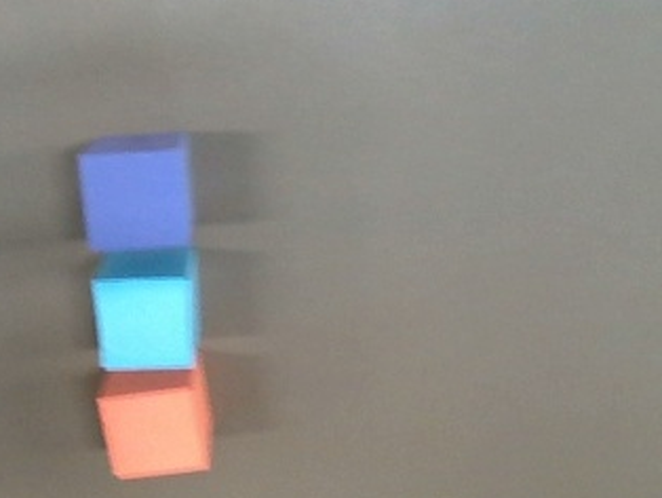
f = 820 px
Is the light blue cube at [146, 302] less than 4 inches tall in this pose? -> yes
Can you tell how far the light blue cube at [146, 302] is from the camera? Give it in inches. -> 20
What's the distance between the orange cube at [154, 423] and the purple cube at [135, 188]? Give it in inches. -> 6
